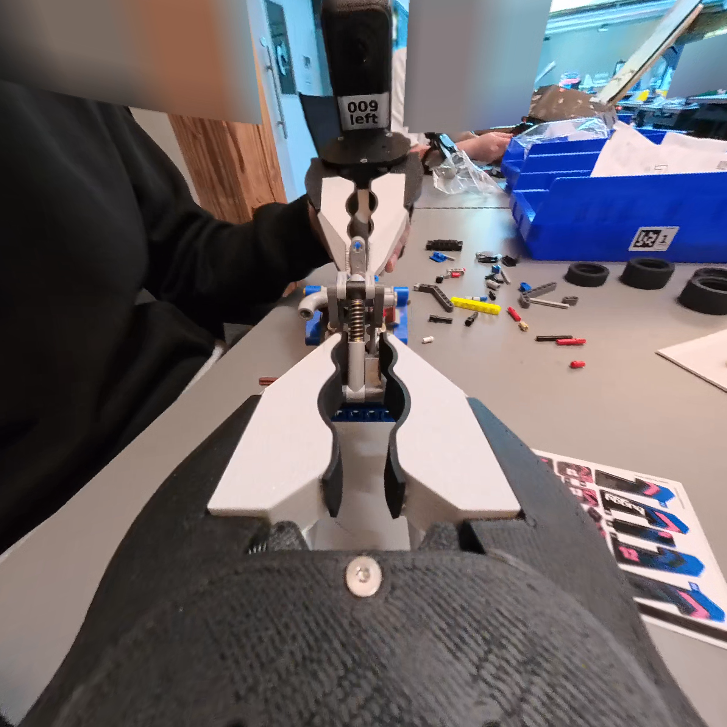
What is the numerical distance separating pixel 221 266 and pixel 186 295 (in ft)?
0.221

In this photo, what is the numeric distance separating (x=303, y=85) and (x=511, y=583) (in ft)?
17.941

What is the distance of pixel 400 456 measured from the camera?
0.075 metres

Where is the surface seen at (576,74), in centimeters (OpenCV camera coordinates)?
(285.9, -387.5, 409.4)

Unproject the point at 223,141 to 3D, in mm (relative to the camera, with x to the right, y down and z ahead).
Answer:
(-325, -514, 706)

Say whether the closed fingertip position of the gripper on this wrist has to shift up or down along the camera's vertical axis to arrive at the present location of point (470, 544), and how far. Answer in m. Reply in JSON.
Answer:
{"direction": "down", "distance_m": 0.051}

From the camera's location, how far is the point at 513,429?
0.216 meters

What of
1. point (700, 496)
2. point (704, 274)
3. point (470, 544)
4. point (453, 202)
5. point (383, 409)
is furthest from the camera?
point (453, 202)

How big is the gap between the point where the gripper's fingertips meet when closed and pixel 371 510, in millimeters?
104

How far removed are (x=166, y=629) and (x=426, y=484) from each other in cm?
5.0

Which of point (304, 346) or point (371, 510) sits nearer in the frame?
point (371, 510)

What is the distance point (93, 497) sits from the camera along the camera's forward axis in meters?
0.198

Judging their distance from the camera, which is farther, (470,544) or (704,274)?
(704,274)

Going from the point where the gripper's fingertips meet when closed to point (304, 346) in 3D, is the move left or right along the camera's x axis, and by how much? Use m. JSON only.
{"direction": "left", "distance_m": 0.060}

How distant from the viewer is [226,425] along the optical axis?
83 mm

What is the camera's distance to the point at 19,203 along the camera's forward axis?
21.6cm

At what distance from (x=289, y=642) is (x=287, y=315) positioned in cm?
34.3

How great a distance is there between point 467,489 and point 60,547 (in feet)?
0.781

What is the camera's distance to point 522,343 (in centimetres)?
29.1

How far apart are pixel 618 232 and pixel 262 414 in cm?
49.7

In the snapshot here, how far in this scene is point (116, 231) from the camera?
28.0cm

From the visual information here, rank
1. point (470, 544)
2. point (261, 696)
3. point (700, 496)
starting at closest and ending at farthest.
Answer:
point (261, 696) < point (470, 544) < point (700, 496)

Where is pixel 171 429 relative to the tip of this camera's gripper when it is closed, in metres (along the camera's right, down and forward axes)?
(-0.150, 0.066, 0.085)

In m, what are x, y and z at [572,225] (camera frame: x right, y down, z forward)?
(0.269, -0.178, 0.392)

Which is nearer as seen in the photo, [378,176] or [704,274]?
[378,176]

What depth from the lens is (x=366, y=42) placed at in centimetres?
19.7

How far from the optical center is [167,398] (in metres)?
0.329
